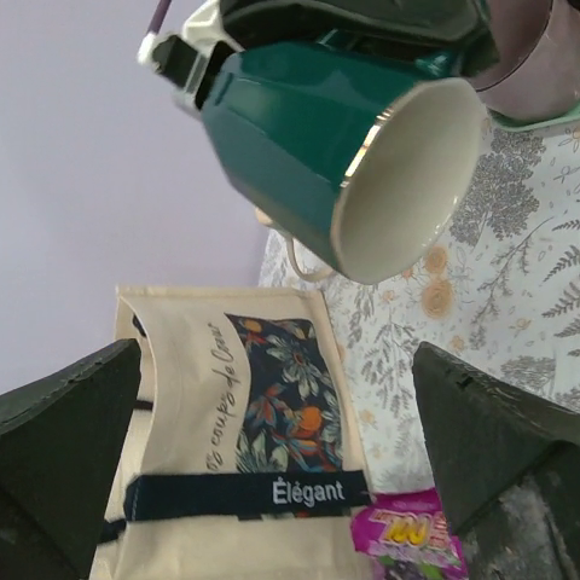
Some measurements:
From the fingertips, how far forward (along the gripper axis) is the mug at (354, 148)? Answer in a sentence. The mug at (354, 148) is 5.2 cm ahead.
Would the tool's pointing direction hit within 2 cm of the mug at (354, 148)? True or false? false
